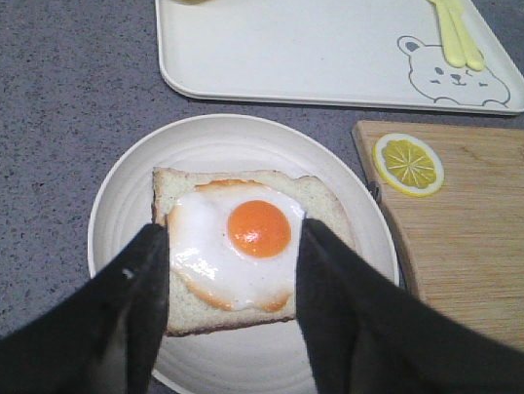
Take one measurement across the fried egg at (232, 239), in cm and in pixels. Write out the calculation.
True size ≈ 8.7 cm
Edge pixels: (223, 308), (240, 180)
Apparent size = sqrt((240 - 223)^2 + (308 - 180)^2) = 129 px
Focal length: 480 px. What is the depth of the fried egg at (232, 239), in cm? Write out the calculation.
Distance = focal length * true size / apparent size = 480 * 8.7 / 129 = 32.4 cm
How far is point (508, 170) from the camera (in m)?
0.407
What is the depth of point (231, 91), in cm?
40.9
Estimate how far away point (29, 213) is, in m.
0.307
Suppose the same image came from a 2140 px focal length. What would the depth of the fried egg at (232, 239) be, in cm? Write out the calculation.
Distance = focal length * true size / apparent size = 2140 * 8.7 / 129 = 144.3 cm
